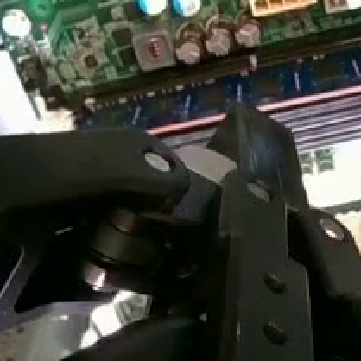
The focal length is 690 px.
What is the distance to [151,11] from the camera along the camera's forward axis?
192mm

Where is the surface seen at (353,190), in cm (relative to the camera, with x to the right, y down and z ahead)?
(5.9, 0.4, 23.0)

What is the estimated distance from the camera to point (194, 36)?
0.636 ft

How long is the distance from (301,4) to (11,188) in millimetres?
119

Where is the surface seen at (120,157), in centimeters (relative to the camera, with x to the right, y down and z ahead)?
(-0.9, -0.4, 10.8)

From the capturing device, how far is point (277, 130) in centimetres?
15.0

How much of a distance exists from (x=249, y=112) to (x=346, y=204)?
9.5cm

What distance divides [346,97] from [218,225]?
112 mm

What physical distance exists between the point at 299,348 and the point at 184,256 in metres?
0.034

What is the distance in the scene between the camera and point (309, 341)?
0.083m

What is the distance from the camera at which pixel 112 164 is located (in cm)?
10.5

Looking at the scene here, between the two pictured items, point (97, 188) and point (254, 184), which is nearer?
point (97, 188)

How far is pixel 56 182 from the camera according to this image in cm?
9.6

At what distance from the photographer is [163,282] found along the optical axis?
0.112m

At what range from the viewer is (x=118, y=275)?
10.8 centimetres

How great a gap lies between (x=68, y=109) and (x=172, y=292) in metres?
0.111

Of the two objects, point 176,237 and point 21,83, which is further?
point 21,83

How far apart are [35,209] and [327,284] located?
0.150 ft

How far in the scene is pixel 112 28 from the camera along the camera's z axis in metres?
0.204

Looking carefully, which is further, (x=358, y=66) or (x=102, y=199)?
(x=358, y=66)

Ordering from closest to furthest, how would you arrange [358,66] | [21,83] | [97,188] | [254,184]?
[97,188] < [254,184] < [358,66] < [21,83]

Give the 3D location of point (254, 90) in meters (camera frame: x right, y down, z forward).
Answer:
(0.020, -0.024, 0.183)

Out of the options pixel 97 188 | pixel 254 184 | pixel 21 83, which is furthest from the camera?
pixel 21 83
